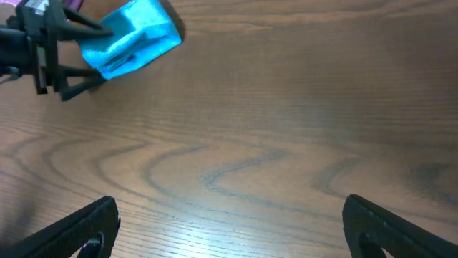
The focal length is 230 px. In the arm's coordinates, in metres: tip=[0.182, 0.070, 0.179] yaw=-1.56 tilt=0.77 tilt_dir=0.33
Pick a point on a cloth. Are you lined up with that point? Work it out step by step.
Cloth: pixel (117, 54)
Where the gripper would land, going straight down: (276, 204)
Error right in the image ≈ -0.218 m
Error up in the image ≈ 0.212 m
Image right, in the arm's axes = (cos(yaw), sin(yaw)) = (cos(-1.56), sin(-1.56)) = (0.011, -1.000)
Image up, in the arm's axes = (-sin(yaw), cos(yaw)) = (1.000, 0.011)
Move = error right × image right + error up × image up = -0.218 × (0.011, -1.000) + 0.212 × (1.000, 0.011) = (0.210, 0.220) m
Target = tip + move = (0.182, 0.070) + (0.210, 0.220) = (0.392, 0.290) m
Distance to move = √(0.210² + 0.220²) = 0.304 m
Lined up (within 0.02 m)? 0.304 ≥ 0.02, so no
